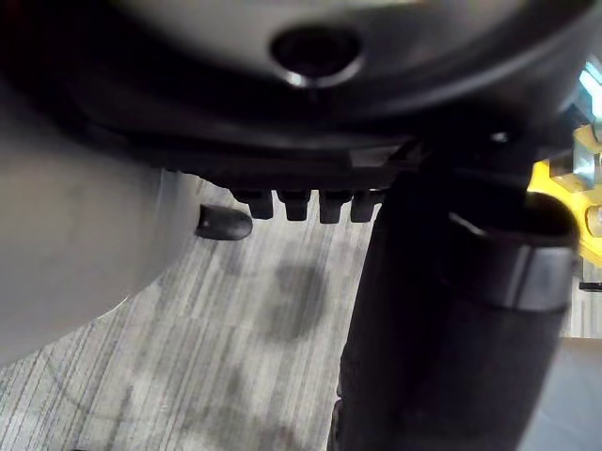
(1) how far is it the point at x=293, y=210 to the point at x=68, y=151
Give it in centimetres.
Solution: 8 cm
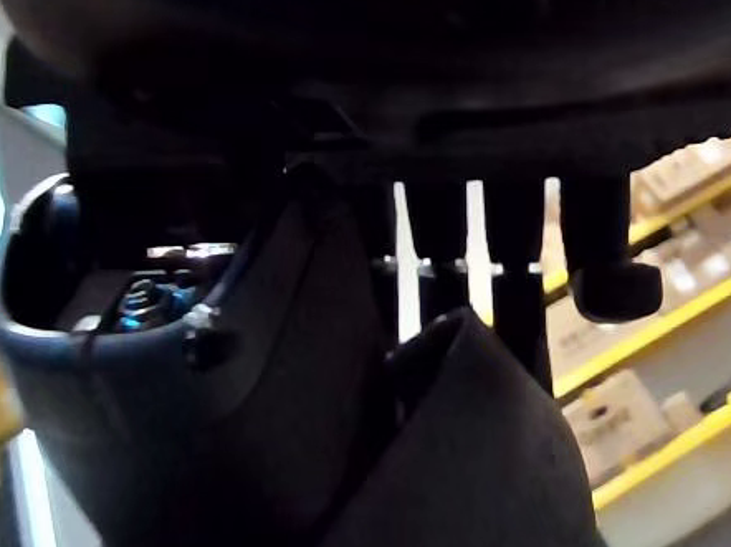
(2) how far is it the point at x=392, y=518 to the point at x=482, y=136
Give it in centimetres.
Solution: 5 cm
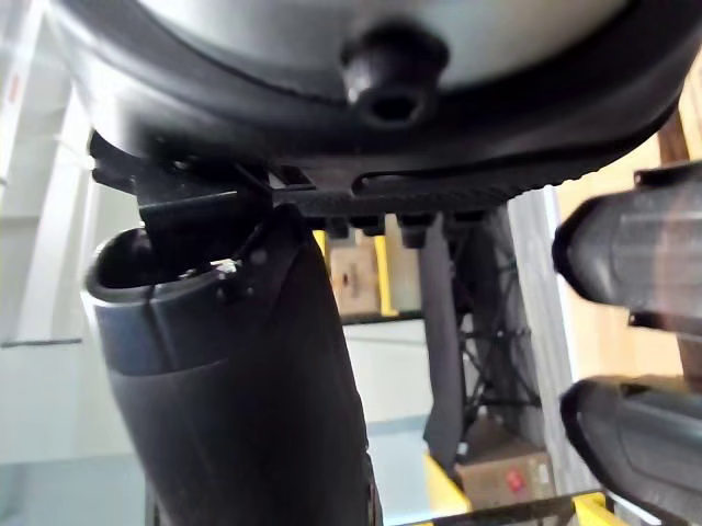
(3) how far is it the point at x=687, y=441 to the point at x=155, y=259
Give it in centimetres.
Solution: 20 cm
